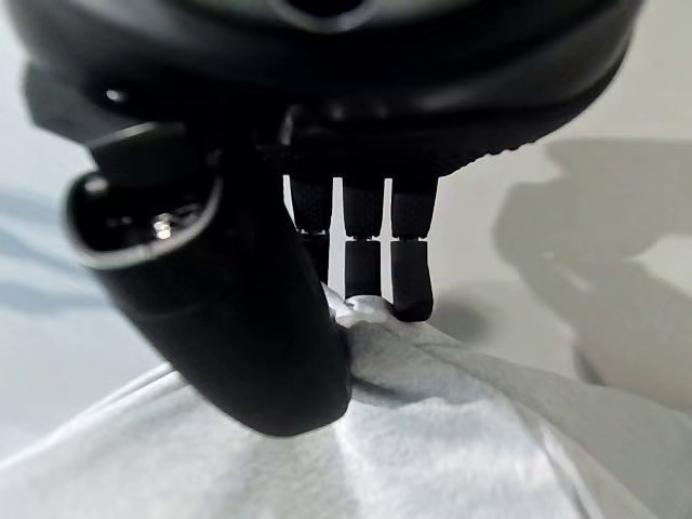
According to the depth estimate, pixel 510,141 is 3 inches from the camera.
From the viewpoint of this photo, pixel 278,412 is 3 inches away.
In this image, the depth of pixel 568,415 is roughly 6 inches.
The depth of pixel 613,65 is 3 inches.
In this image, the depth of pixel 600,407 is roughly 6 inches.
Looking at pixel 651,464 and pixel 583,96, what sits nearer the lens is pixel 583,96.
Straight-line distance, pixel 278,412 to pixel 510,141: 3 inches.
